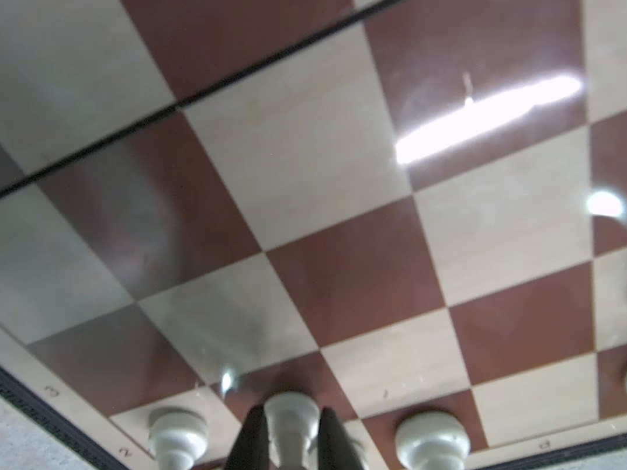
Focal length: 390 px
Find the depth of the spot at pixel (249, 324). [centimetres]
The camera is 9 centimetres from the spot at pixel (249, 324).
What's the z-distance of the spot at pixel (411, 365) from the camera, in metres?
0.10 metres from the camera.
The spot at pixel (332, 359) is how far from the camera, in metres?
It's roughly 0.10 metres from the lens.
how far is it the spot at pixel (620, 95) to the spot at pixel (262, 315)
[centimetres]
Somewhere around 8 centimetres.
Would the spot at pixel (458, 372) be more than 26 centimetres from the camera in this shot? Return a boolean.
false
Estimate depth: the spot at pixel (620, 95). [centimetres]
Maybe 7 centimetres.
